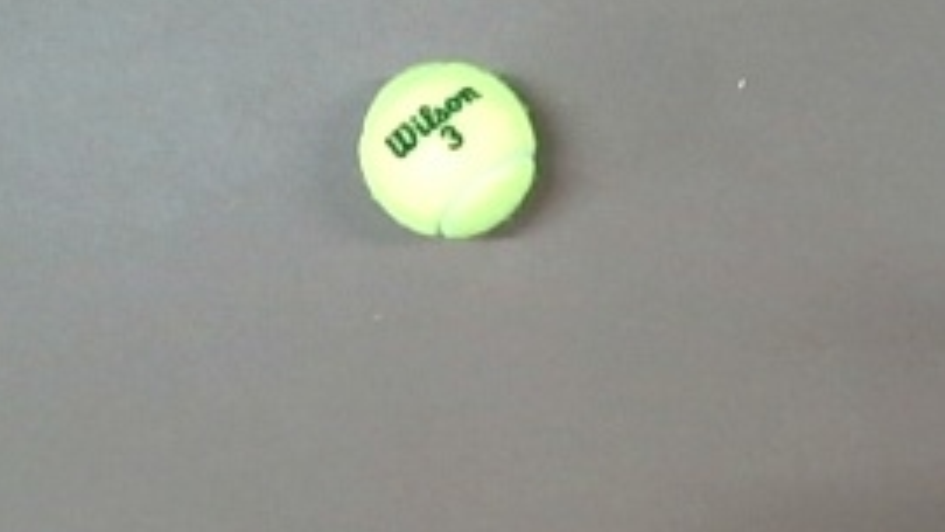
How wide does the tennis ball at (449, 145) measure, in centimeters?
approximately 6.5 centimeters
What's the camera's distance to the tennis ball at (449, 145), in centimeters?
approximately 51.1 centimeters
